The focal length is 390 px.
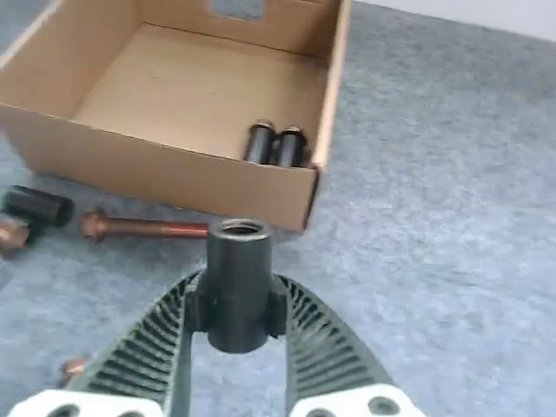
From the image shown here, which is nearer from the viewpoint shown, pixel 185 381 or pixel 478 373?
pixel 185 381

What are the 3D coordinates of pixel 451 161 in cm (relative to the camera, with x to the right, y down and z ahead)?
(13.0, -2.9, 28.6)

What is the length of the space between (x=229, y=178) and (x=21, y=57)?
0.455 feet

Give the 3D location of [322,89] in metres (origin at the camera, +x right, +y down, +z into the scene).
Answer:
(0.041, -0.090, 0.321)

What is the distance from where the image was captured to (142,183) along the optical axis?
227mm

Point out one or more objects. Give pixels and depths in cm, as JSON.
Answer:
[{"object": "black sleeve", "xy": [239, 261], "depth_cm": 10.7}]

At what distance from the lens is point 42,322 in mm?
201

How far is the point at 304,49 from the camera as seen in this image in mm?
340

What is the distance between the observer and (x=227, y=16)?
334 millimetres

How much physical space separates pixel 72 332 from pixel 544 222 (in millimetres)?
289

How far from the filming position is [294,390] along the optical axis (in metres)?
0.080

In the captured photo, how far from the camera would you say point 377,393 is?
7.6cm

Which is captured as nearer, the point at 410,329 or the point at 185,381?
the point at 185,381

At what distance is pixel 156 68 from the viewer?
1.054 feet

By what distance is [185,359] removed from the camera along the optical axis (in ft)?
0.305

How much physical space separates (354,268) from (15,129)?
20.5cm

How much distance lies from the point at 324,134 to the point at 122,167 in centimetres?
11.2

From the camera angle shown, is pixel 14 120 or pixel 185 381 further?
pixel 14 120
